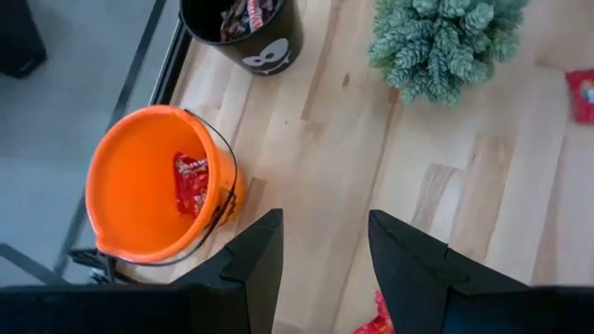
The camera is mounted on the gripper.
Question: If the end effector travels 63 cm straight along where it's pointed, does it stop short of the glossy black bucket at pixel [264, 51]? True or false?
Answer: False.

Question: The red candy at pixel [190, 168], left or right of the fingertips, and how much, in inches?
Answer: left 6.2

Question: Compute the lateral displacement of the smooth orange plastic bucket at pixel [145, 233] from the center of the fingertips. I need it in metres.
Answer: left 0.194

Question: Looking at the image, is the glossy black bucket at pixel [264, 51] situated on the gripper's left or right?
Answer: left

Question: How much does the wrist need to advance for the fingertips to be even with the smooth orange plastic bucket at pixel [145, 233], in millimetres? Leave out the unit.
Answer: 211

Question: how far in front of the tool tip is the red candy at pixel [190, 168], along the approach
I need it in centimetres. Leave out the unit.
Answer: 28.0

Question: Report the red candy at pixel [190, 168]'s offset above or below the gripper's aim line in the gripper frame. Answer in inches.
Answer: down 3.1

